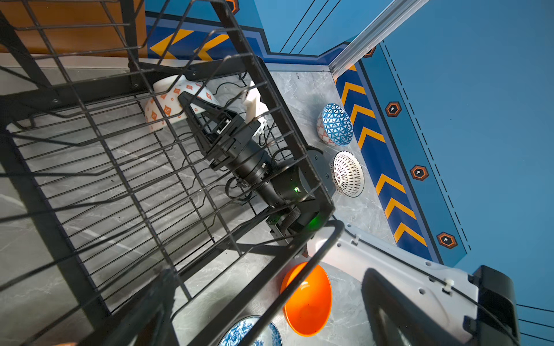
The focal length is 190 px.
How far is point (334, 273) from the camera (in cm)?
47.2
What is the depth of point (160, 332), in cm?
7.9
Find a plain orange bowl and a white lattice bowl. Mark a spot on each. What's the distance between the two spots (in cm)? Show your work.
Plain orange bowl: pixel (306, 309), depth ≈ 38.6 cm
White lattice bowl: pixel (347, 171), depth ≈ 54.3 cm
Difference in the image plane ≈ 29.4 cm
Depth difference = 54.3 − 38.6 = 15.7 cm
Total distance = √(difference in the image plane² + depth difference²) = √(29.4² + 15.7²) = 33.3 cm
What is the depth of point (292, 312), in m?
0.367
